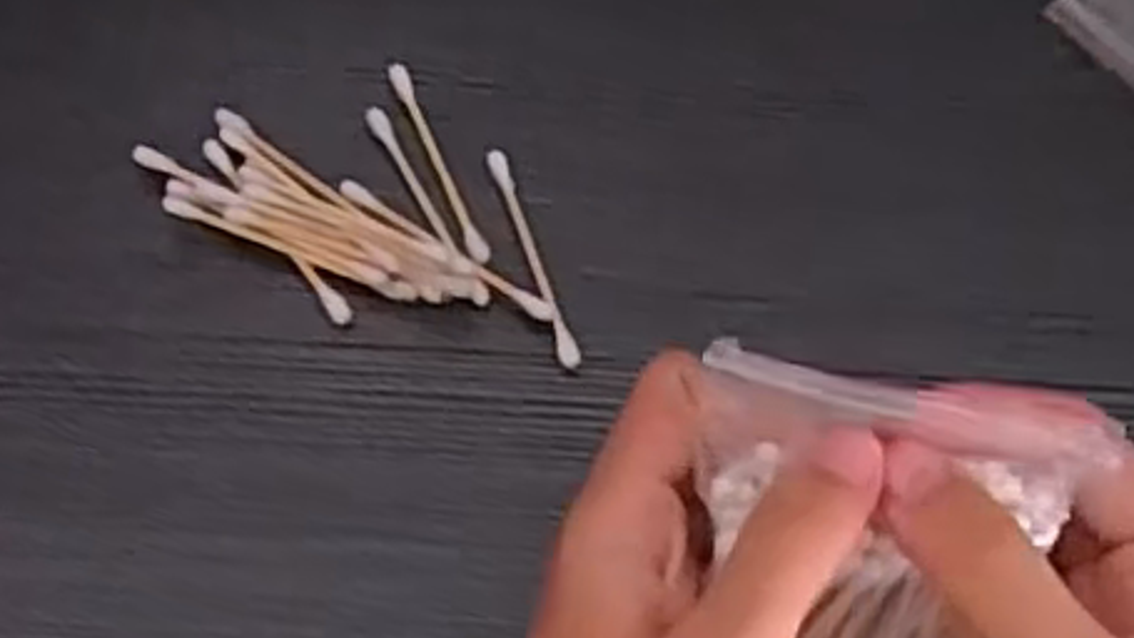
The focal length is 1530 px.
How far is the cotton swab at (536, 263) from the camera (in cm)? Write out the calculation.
Edges: (492, 149), (574, 370)
Actual span ≈ 6.3 cm
Span in pixels = sqrt((574 - 492)^2 + (370 - 149)^2) = 236 px
Distance = focal length * actual span / span in pixels = 1530 * 6.3 / 236 = 40.8 cm
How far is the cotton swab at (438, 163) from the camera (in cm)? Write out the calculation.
Edges: (392, 64), (483, 263)
Actual span ≈ 6.1 cm
Span in pixels = sqrt((483 - 392)^2 + (263 - 64)^2) = 219 px
Distance = focal length * actual span / span in pixels = 1530 * 6.1 / 219 = 42.6 cm
